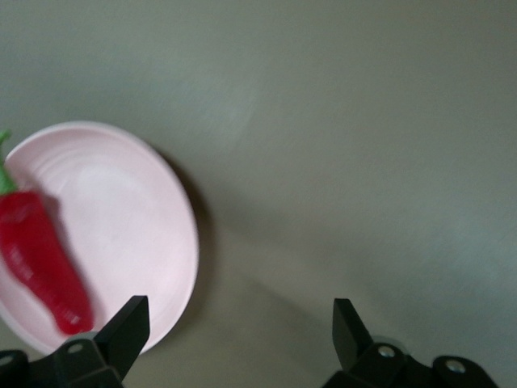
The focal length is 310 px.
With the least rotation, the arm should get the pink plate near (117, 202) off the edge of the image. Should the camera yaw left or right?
Right
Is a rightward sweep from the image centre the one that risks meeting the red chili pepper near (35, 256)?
No
